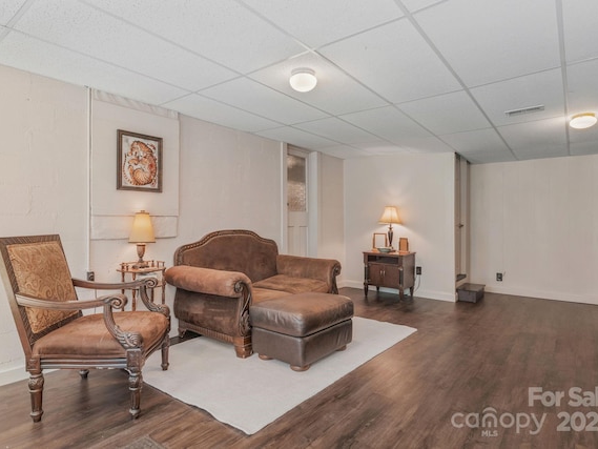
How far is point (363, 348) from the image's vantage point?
323 cm

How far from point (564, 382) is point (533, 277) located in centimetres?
351

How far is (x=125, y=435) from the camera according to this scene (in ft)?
6.26

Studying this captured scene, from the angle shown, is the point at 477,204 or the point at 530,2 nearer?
the point at 530,2

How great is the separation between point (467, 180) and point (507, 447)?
16.1 feet

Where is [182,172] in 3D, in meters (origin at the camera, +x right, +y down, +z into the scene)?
(-1.22, -0.54, 3.70)

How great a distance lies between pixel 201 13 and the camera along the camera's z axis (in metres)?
1.85

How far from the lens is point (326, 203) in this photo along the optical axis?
587cm

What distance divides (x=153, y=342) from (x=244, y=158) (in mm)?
2568

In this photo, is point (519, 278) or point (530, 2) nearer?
point (530, 2)

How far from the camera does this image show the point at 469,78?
8.54 ft

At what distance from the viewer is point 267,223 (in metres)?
4.65

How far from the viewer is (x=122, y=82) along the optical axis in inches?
111

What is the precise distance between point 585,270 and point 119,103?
639cm

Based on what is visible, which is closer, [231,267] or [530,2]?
[530,2]

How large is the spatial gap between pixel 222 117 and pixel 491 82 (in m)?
2.49

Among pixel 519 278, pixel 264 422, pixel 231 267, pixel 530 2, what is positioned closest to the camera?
pixel 530 2

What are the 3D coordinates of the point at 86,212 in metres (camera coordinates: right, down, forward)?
(-1.78, -0.10, 2.98)

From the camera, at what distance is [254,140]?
14.7 feet

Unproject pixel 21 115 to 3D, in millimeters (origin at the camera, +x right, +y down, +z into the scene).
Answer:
(-2053, -809, 2628)

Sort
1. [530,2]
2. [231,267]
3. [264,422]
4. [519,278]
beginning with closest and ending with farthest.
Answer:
[530,2] → [264,422] → [231,267] → [519,278]

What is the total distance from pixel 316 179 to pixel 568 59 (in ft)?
11.9

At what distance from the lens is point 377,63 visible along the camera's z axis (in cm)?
241
